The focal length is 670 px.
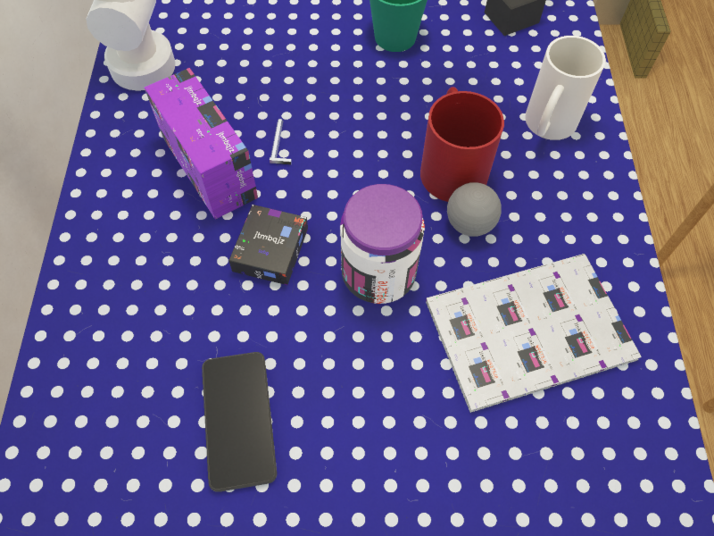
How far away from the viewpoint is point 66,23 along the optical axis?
4.203 ft

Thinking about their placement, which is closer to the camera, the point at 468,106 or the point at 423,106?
the point at 468,106

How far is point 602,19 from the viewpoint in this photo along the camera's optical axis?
7.584ft

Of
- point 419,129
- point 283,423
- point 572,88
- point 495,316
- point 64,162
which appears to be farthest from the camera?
point 64,162

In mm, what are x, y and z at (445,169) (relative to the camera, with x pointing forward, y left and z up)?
(801, -106, 118)

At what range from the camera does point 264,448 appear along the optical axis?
693 millimetres

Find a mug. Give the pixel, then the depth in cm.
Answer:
(461, 129), 85.6 cm

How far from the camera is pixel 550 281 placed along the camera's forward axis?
2.585 ft

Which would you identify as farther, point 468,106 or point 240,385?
point 468,106

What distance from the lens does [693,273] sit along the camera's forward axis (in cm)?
186.0

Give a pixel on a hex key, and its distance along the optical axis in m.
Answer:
(276, 146), 0.885 m

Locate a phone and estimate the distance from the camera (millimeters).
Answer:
[237, 422], 705 millimeters

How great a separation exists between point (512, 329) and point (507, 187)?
0.674 feet

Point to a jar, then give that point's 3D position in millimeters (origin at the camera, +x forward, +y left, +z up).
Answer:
(381,243), at (678, -25, 25)

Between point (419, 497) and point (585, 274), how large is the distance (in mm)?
327

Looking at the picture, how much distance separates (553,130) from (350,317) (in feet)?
1.241

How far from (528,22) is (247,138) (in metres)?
0.458

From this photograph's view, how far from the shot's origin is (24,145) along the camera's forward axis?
1119 mm

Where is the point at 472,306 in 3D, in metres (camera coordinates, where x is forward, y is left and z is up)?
(0.771, -0.133, -0.045)

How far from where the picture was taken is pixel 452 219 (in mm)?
797

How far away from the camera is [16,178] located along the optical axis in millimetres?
1093
